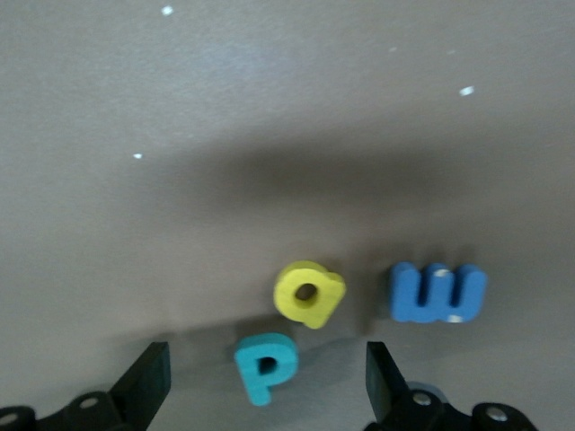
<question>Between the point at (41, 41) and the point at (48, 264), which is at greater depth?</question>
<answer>point at (48, 264)</answer>
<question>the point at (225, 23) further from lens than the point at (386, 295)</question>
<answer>no</answer>
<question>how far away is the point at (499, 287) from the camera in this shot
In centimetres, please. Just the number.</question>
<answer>14.8</answer>
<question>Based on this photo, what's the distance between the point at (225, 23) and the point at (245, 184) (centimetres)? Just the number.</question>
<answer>5.6</answer>
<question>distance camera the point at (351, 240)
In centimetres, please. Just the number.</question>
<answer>14.1</answer>
